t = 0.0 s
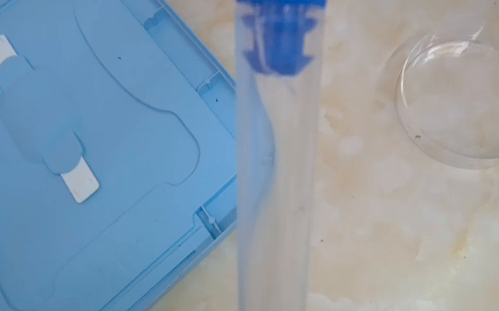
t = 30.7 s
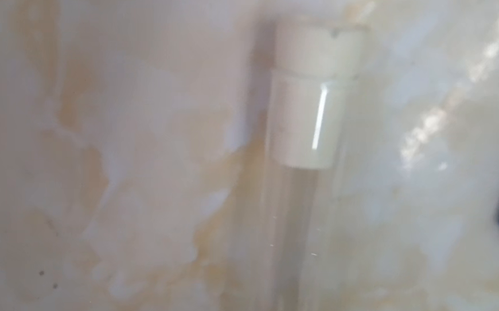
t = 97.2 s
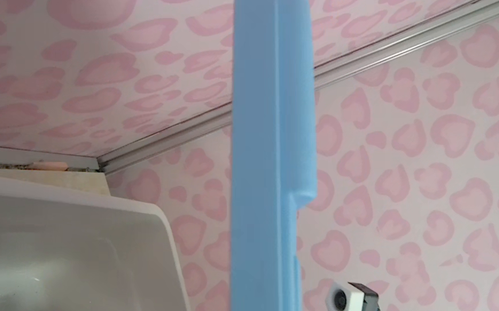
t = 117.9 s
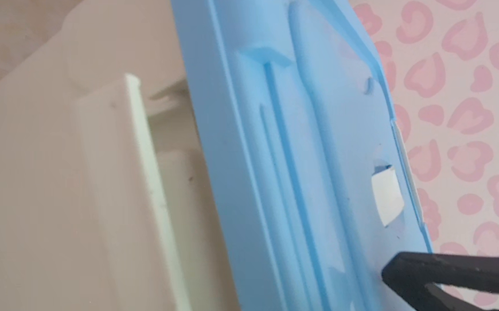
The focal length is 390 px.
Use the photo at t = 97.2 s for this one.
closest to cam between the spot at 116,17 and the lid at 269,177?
The lid at 269,177
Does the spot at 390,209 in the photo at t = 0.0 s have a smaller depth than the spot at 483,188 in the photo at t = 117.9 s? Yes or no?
Yes
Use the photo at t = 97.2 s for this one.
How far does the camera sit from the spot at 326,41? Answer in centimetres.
About 60.0 centimeters
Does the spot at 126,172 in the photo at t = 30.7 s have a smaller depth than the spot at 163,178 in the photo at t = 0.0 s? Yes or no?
Yes
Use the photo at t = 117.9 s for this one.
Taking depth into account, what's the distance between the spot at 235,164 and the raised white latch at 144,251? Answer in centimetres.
About 2.5 centimeters
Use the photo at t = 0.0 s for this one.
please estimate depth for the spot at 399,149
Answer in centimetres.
About 24.6 centimeters
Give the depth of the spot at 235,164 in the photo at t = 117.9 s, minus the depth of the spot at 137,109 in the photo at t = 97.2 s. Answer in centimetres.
-50.7 centimeters
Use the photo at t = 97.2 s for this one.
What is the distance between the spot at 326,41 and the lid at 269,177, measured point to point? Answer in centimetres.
About 56.1 centimeters
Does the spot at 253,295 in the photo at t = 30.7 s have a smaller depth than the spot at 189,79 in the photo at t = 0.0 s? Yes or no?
Yes
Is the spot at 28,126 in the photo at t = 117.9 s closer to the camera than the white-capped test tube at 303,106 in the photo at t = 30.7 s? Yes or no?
No
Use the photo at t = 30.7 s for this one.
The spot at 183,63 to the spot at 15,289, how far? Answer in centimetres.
About 6.9 centimeters
